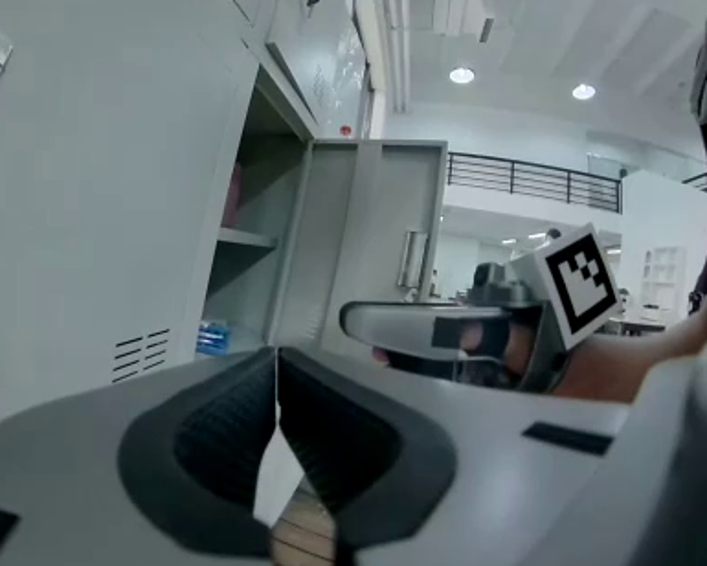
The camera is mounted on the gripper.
Prompt: is the spot at pixel (206, 30) behind the closed locker door located at (48, 199) depth-wise
Response: Yes.

Prompt: What is the distance between the camera and the spot at pixel (303, 208)? Reply in plain English.
Response: Approximately 0.516 meters.

Prompt: Please report the distance between the lens and the spot at pixel (307, 101). Reply in plain English.
Response: The spot at pixel (307, 101) sits about 0.412 meters away.

